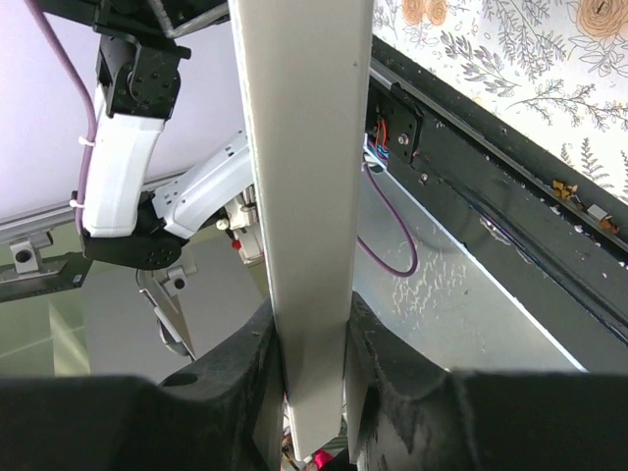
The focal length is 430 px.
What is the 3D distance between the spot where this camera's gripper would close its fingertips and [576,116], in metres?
0.299

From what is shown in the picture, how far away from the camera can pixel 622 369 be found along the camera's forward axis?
36.0 cm

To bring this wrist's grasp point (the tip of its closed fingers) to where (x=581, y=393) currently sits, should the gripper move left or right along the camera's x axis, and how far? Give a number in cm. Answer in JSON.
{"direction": "right", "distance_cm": 2.0}

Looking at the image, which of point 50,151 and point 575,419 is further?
point 50,151

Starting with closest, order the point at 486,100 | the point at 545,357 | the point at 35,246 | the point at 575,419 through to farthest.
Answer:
the point at 575,419
the point at 486,100
the point at 545,357
the point at 35,246

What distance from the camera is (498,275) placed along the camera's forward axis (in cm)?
46.5

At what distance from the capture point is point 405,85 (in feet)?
1.728

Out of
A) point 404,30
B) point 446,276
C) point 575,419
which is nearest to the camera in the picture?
point 575,419

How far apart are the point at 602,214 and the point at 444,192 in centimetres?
17.9

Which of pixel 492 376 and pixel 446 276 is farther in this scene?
pixel 446 276

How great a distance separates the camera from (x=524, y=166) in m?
0.412

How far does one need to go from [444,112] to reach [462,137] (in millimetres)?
45

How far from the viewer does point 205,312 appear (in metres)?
2.423

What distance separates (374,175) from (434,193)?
142 millimetres

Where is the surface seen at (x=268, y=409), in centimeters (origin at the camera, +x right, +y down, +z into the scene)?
(-1.0, 3.9, 9.4)

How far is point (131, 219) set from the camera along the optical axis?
50.1 cm

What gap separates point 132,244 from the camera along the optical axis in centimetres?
52.5

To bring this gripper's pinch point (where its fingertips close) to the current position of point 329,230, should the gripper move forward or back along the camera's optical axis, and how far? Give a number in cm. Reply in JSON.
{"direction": "back", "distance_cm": 5.8}

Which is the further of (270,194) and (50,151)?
(50,151)

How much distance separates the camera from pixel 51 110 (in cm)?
69.9

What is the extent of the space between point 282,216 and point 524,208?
38.5cm

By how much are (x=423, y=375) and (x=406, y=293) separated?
63.0 cm

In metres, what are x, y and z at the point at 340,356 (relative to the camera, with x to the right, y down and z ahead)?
(0.008, 0.035, 0.122)

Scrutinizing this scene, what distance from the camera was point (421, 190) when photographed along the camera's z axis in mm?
551

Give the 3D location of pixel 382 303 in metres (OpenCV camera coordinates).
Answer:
(0.126, 0.126, 0.782)

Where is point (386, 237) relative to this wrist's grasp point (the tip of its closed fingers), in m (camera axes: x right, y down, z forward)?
(0.115, -0.016, 0.533)

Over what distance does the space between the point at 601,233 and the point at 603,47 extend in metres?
0.148
